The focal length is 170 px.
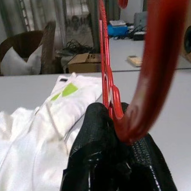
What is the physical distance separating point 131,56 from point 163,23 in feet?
2.561

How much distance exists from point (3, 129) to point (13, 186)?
0.591 feet

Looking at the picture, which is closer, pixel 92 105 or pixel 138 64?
pixel 92 105

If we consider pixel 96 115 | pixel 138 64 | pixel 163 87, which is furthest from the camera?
pixel 138 64

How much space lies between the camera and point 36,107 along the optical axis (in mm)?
486

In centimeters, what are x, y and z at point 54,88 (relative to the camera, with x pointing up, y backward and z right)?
(2.6, -59.0, -13.9)

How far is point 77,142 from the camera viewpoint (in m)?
0.066

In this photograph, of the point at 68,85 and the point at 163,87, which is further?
the point at 68,85

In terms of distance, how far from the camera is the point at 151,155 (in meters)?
0.062

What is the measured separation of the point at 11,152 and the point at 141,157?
0.281m

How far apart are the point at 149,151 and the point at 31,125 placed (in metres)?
0.318

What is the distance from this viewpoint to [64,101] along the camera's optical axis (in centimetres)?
47.8

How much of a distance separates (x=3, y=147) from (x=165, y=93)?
37.3cm

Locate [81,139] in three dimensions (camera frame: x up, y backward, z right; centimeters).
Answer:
(-1.7, -6.5, -0.5)

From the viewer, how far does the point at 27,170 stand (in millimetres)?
260

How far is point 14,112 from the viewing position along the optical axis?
1.455 feet

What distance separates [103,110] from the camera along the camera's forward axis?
7.9 centimetres

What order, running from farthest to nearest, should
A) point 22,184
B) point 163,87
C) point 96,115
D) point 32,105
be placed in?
point 32,105 > point 22,184 > point 96,115 > point 163,87

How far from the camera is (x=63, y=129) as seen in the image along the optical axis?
373mm

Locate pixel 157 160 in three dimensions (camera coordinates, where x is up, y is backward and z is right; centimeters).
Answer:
(-2.3, -6.1, 2.2)

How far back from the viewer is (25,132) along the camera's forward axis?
1.150ft

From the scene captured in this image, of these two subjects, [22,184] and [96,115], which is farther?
[22,184]

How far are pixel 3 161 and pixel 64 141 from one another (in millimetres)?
103
